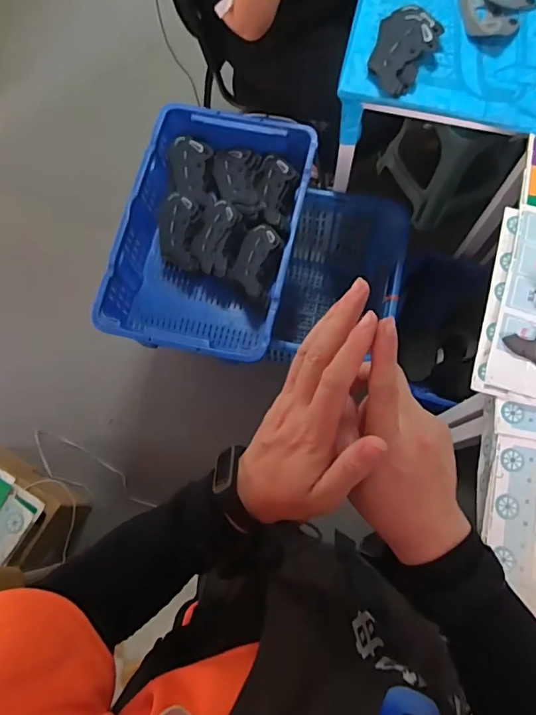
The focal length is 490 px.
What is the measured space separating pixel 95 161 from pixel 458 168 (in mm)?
1635

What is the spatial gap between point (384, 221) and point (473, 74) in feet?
1.555

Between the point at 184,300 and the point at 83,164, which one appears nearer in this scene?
the point at 184,300

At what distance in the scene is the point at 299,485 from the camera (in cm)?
34.2

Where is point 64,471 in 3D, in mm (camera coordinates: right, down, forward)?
(-691, 386, 1663)

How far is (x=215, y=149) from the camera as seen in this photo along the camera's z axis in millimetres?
1401

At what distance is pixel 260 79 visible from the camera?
149.7cm

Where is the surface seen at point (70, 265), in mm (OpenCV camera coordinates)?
(-882, -411, 2188)

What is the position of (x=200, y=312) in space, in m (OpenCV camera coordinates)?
(-0.190, -0.126, 1.382)

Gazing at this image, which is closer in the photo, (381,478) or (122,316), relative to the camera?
(381,478)

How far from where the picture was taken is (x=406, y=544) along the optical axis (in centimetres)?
35.8

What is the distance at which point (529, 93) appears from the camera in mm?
1084

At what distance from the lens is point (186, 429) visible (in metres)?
1.973

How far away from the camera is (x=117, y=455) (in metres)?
1.749

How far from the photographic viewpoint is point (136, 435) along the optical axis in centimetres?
180.9

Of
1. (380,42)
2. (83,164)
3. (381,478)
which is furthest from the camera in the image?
(83,164)

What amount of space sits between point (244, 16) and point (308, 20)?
310 mm

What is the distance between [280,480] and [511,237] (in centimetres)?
84.8

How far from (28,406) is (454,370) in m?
1.448

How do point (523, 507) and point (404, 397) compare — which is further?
point (523, 507)

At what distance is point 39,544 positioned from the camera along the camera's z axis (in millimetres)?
1412

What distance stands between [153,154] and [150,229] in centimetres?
19.9

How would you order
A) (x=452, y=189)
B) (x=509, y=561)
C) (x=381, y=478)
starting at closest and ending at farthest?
1. (x=381, y=478)
2. (x=509, y=561)
3. (x=452, y=189)
